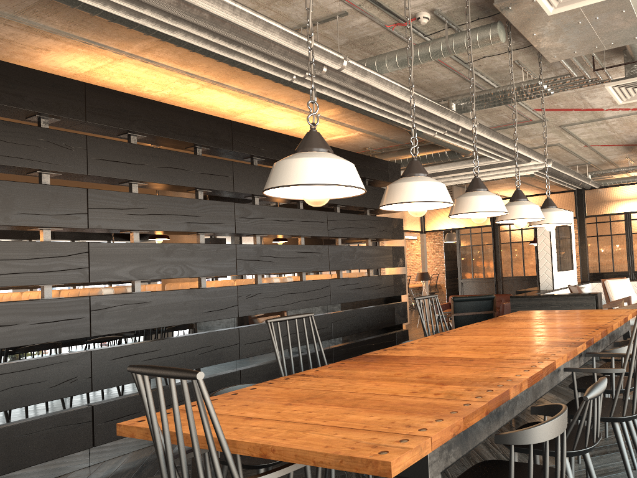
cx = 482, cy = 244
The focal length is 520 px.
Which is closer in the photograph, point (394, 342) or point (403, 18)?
point (403, 18)

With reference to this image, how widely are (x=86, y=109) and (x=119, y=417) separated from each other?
2255 mm

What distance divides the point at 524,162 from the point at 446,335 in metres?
4.35

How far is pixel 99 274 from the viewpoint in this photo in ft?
12.3

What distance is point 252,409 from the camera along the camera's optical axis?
6.07ft

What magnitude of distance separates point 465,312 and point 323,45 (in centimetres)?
541

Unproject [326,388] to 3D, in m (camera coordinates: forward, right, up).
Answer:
(2.12, -0.64, -0.59)

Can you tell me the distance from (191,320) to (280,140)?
6.60 feet

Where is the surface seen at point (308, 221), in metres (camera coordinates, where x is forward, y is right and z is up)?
(5.63, -1.89, 0.24)

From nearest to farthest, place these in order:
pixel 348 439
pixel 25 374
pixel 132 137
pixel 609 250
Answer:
pixel 348 439, pixel 25 374, pixel 132 137, pixel 609 250

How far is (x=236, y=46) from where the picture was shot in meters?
3.28

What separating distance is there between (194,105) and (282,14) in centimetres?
240

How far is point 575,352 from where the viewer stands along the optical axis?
9.02 ft

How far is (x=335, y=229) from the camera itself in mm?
6006

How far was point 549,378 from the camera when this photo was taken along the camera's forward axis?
2494 mm

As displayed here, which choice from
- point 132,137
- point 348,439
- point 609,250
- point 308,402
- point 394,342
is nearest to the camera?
point 348,439

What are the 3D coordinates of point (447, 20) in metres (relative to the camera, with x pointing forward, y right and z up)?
(3.84, -0.27, 1.66)

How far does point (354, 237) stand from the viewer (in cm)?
630

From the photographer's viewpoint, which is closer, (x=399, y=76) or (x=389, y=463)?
(x=389, y=463)

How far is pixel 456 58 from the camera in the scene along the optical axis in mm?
4575

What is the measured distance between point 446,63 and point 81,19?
8.77 feet

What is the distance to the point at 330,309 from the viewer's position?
5.93 m

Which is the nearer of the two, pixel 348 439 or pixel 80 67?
pixel 348 439
